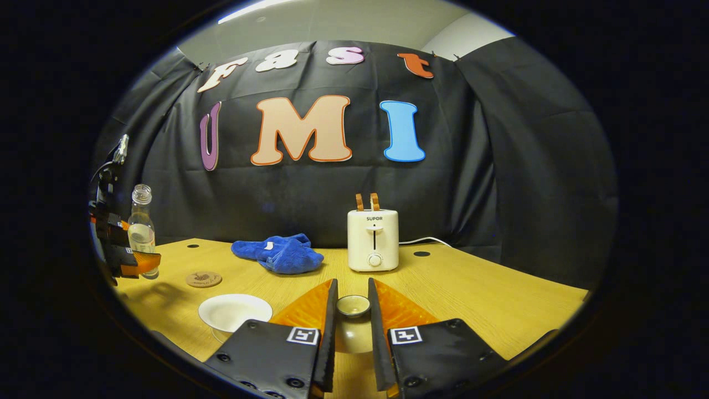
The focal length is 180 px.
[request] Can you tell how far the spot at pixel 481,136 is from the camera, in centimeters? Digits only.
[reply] 56.1
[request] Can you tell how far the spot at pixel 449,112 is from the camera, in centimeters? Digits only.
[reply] 62.4
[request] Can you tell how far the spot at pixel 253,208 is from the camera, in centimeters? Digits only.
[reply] 61.8
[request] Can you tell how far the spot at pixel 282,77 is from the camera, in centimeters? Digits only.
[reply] 57.4
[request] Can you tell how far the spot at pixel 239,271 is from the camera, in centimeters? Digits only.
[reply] 36.7
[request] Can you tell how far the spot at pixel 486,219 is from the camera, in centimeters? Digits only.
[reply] 55.9
